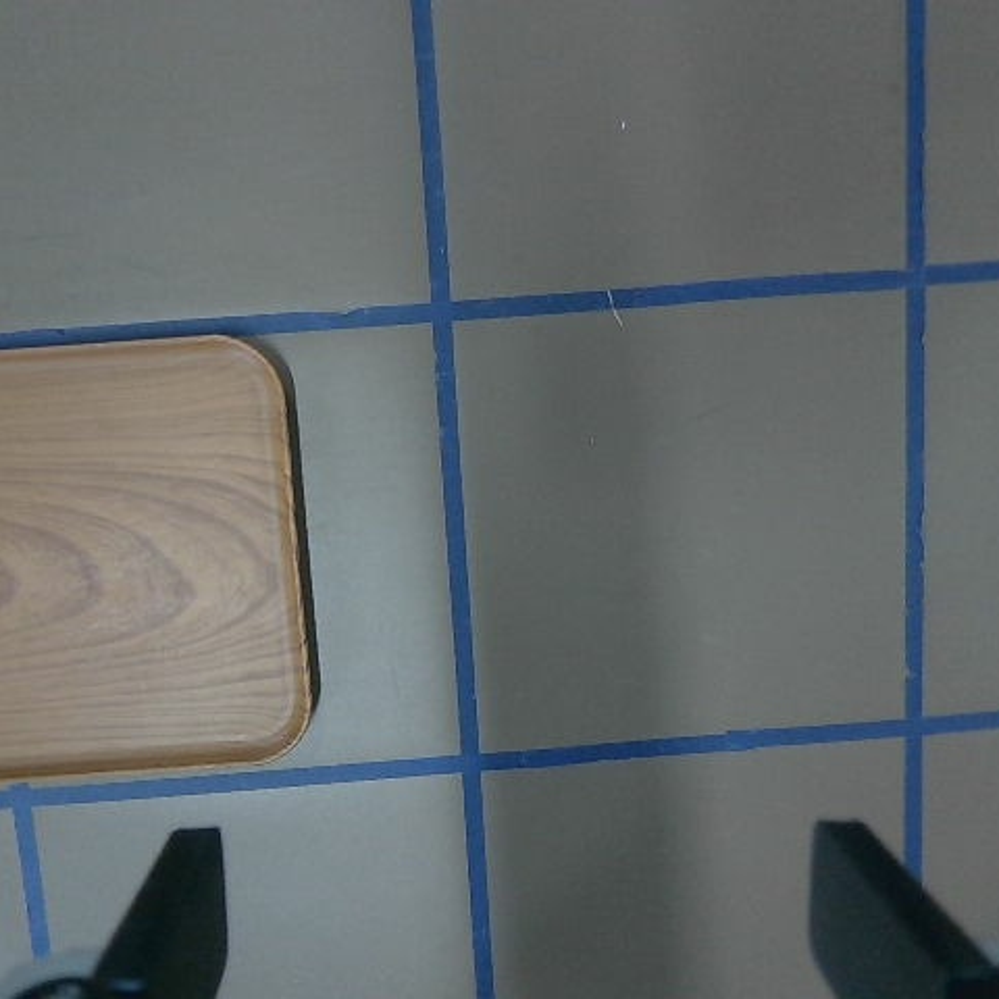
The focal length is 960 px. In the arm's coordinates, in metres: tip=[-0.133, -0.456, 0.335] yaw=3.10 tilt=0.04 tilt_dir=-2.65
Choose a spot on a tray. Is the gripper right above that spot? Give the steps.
Tray: at (36, 550)
Where the gripper would land: (444, 550)
Gap right in the image ≈ -0.212 m
Gap up in the image ≈ 0.005 m
Image right, in the arm's axes = (cos(yaw), sin(yaw)) = (cos(3.10), sin(3.10)) = (-0.999, 0.042)
Image up, in the arm's axes = (-sin(yaw), cos(yaw)) = (-0.042, -0.999)
Move = gap right × image right + gap up × image up = -0.212 × (-0.999, 0.042) + 0.005 × (-0.042, -0.999) = (0.212, -0.014) m
Goal = tip + move = (-0.133, -0.456) + (0.212, -0.014) = (0.079, -0.470) m
Distance to move = √(0.212² + (-0.014)²) = 0.212 m
Lined up (within 0.02 m)? 0.212 ≥ 0.02, so no
